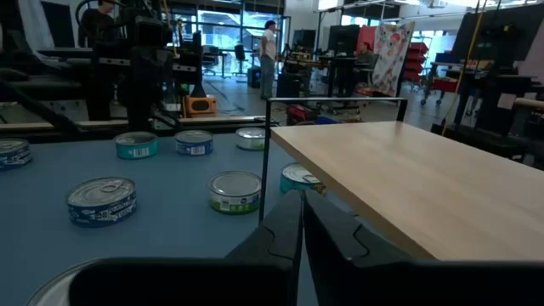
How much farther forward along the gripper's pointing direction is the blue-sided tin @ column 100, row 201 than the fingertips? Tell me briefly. 21.8 centimetres along the approach axis.
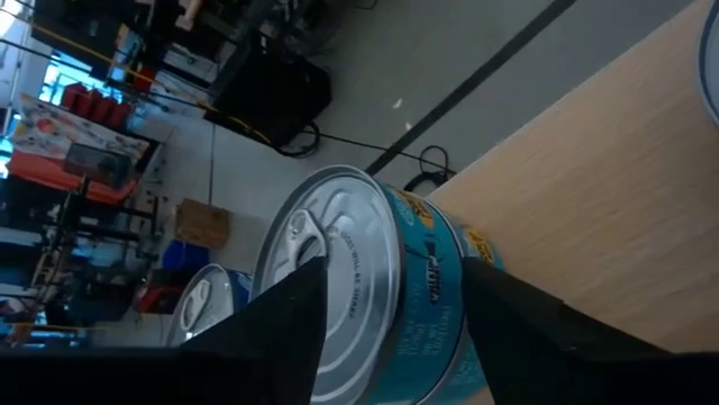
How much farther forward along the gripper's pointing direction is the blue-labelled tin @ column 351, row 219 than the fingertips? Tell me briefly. 1.6 centimetres along the approach axis.
